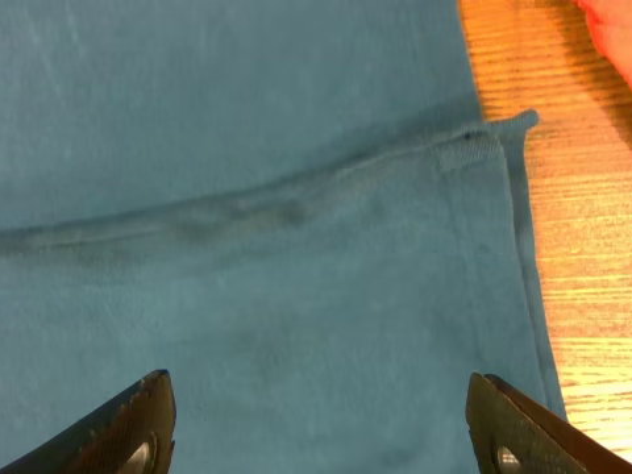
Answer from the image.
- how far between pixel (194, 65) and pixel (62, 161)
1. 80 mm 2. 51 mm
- 1
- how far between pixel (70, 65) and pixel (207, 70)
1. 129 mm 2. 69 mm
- 2
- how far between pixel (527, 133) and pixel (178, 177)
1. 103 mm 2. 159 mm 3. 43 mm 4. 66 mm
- 2
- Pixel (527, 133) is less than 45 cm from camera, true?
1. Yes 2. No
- 1
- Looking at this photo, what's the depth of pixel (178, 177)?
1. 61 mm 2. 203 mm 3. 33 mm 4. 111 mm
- 2
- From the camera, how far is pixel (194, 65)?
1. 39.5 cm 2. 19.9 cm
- 2
